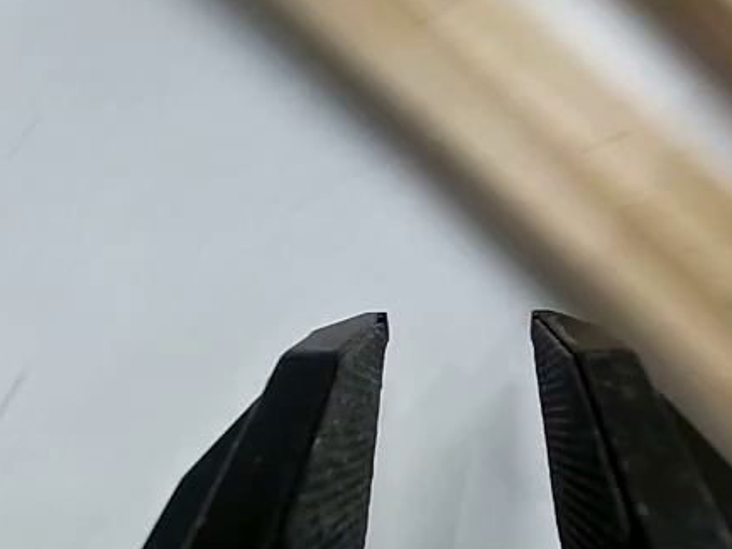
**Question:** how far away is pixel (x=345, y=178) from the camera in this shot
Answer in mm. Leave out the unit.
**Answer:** 124

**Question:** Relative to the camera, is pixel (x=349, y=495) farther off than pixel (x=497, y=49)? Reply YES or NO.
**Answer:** NO

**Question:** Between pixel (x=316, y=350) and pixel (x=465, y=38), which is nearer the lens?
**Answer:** pixel (x=316, y=350)

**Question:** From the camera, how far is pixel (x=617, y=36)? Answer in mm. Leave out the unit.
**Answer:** 126

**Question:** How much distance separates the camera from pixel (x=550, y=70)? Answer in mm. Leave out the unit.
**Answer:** 114

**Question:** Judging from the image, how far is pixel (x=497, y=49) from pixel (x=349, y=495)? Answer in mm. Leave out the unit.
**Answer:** 99

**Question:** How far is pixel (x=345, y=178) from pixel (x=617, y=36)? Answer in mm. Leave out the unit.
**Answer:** 79

